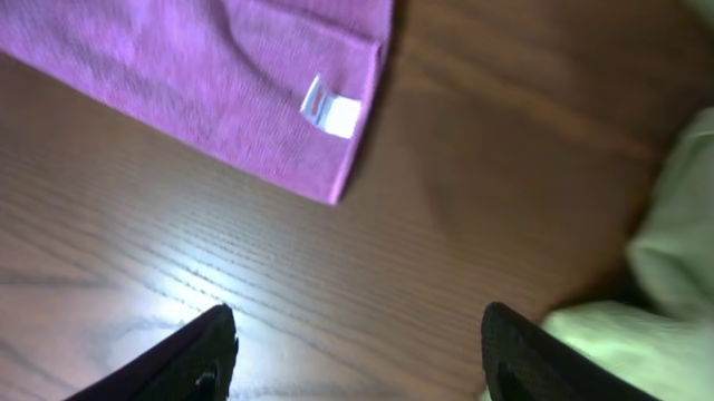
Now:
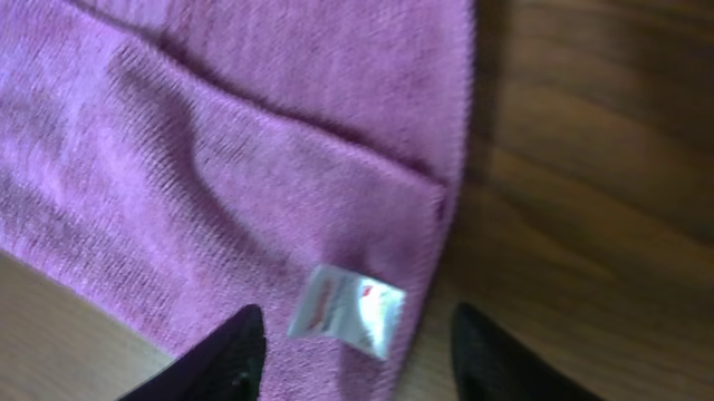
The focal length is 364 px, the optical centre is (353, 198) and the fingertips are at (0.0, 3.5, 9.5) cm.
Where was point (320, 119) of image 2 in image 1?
[309, 13]
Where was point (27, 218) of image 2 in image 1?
[108, 73]
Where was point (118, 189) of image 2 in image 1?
[178, 51]
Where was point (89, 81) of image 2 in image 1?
out of view
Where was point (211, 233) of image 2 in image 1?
[246, 73]
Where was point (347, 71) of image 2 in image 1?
out of view
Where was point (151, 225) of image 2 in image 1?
[206, 69]
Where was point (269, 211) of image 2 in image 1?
[281, 62]
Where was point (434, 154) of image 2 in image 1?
[374, 31]
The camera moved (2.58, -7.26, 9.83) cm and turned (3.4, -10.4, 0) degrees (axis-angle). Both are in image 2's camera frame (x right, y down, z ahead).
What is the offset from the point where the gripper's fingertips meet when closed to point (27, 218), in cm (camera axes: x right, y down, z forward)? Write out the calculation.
Same point in image 1: (108, 73)
Lens distortion: small
Without the rotation = (108, 73) rotated by (-3.4, 10.4, 0) degrees = (198, 107)
Parallax in x = 198 - 27 = 171 px
Pixels from centre = 198 - 353 = -155 px
Depth = (focal length * move right - pixels from centre * move ahead) / parallax = (364 * 2.58 - (-155) * 9.83) / 171 = (939.12 - (-1523.65)) / 171 = 2462.77 / 171 = 14.4 cm
Right of the camera: about -13.1 cm
Down from the camera: about 0.8 cm
Offset = (right, down, depth) - fingertips = (-13.1, 0.8, 14.4) - (0.0, 3.5, 9.5) = (-13.1, -2.7, 4.9) cm
Between the fingers? no
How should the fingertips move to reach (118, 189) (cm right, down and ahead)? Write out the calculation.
Same point in image 1: (178, 51)
Lens distortion: small
Without the rotation = (178, 51) rotated by (-3.4, 10.4, 0) degrees = (256, 84)
Parallax in x = 256 - 118 = 138 px
Pixels from centre = 256 - 353 = -97 px
Depth = (focal length * move right - pixels from centre * move ahead) / parallax = (364 * 2.58 - (-97) * 9.83) / 138 = (939.12 - (-953.51)) / 138 = 1892.63 / 138 = 13.7 cm
Right of the camera: about -9.0 cm
Down from the camera: about -0.3 cm
Offset = (right, down, depth) - fingertips = (-9.0, -0.3, 13.7) - (0.0, 3.5, 9.5) = (-9.0, -3.8, 4.2) cm
Between the fingers? no
